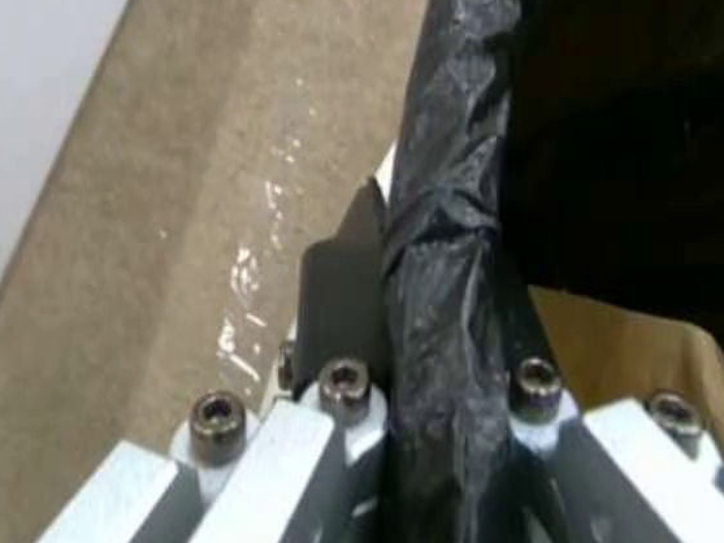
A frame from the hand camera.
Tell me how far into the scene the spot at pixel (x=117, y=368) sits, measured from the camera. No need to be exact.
53 cm
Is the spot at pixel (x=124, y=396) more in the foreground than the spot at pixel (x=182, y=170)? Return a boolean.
True
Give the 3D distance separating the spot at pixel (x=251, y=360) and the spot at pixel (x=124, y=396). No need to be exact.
10 cm
